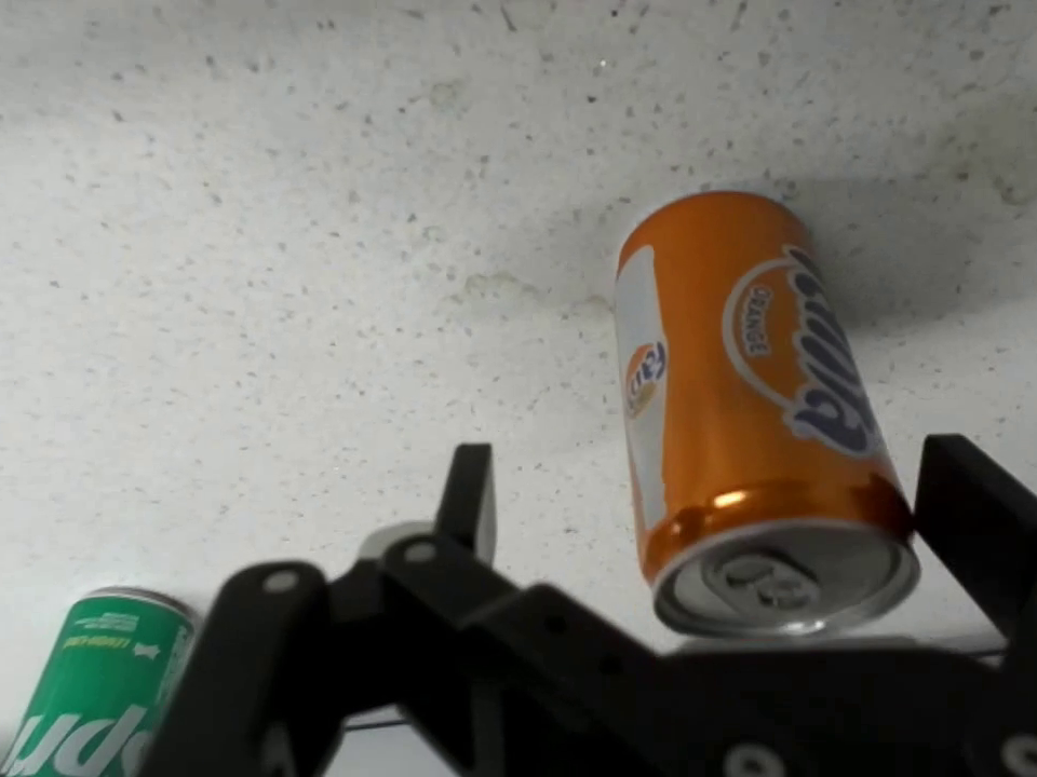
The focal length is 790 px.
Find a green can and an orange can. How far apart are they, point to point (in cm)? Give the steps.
Green can: pixel (115, 665), depth ≈ 34.4 cm
Orange can: pixel (772, 514), depth ≈ 14.3 cm
Offset across the image ≈ 25.0 cm
Depth offset = 34.4 - 14.3 = 20.1 cm
Total distance = √(offset across the image² + depth offset²) = √(25.0² + 20.1²) = 32.1 cm
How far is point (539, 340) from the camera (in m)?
0.25
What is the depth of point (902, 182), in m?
0.20
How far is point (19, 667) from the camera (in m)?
0.44
